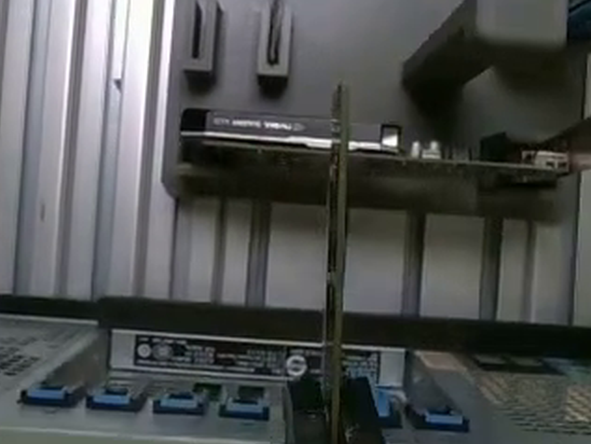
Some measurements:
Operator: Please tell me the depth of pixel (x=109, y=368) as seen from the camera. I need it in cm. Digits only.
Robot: 35.2
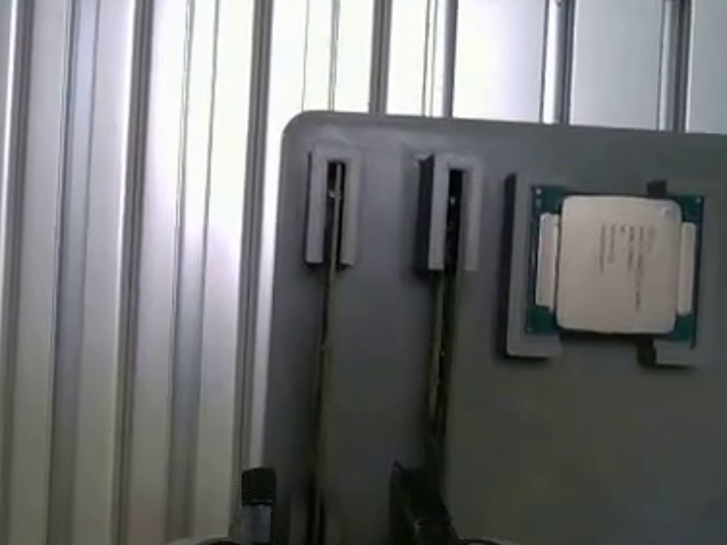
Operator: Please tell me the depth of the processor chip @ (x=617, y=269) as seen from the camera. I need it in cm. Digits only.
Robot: 24.4
